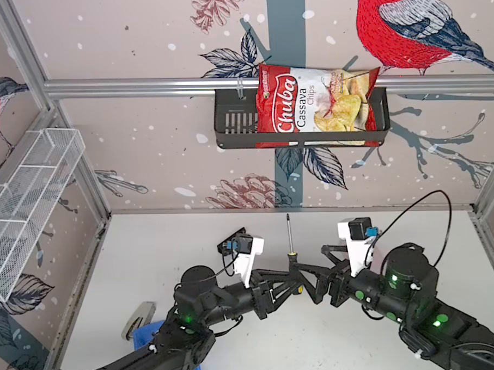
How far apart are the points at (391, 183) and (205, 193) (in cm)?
57.7
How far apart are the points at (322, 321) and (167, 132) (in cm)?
64.9
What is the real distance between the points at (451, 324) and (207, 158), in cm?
80.0
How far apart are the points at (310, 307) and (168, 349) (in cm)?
23.7
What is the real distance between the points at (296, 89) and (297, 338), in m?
0.58
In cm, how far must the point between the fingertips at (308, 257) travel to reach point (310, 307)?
10.3
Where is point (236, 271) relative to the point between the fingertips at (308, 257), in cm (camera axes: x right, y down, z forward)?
-13.0, 2.5, -2.1
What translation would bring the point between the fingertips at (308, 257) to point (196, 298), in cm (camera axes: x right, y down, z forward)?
-18.3, 6.1, -11.5
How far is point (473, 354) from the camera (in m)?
0.52
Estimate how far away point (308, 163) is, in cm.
116.5
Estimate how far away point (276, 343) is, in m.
0.96
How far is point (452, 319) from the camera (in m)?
0.57
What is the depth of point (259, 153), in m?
1.12
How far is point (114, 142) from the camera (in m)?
1.09
